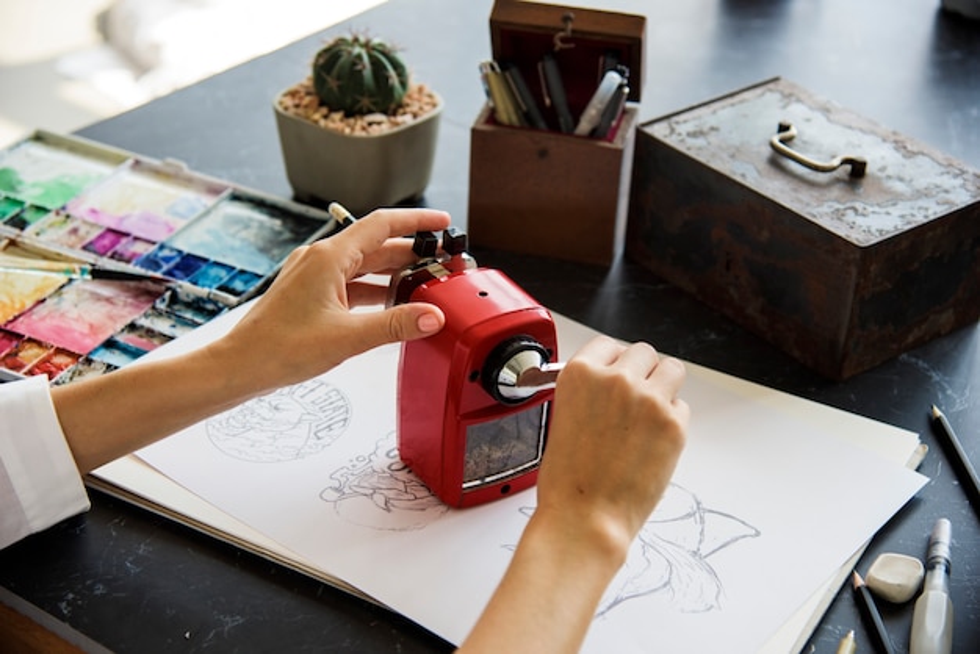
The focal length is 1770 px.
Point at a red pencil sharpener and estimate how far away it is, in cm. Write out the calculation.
Pixel: (473, 376)
Edge pixels: (461, 232), (482, 501)
Size in the image = sqrt((482 - 461)**2 + (501 - 232)**2) = 270 px
Physical size ~ 13.1 cm
Distance from the camera = focal length * physical size / size in the image = 1770 * 13.1 / 270 = 85.9 cm
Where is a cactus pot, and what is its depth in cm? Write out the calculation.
Pixel: (359, 161)
Edge pixels: (284, 160), (432, 161)
Size in the image = sqrt((432 - 284)**2 + (161 - 160)**2) = 148 px
Physical size ~ 9.0 cm
Distance from the camera = focal length * physical size / size in the image = 1770 * 9.0 / 148 = 107.6 cm
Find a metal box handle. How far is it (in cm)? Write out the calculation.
Pixel: (810, 163)
Edge pixels: (771, 138), (863, 174)
Size in the image = sqrt((863 - 771)**2 + (174 - 138)**2) = 99 px
Physical size ~ 5.6 cm
Distance from the camera = focal length * physical size / size in the image = 1770 * 5.6 / 99 = 100.1 cm
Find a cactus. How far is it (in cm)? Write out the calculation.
Pixel: (359, 75)
Edge pixels: (313, 66), (407, 86)
Size in the image = sqrt((407 - 313)**2 + (86 - 66)**2) = 96 px
Physical size ~ 5.7 cm
Distance from the camera = focal length * physical size / size in the image = 1770 * 5.7 / 96 = 105.1 cm
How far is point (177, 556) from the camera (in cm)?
85.2
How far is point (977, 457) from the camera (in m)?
0.917
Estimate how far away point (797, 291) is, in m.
0.960
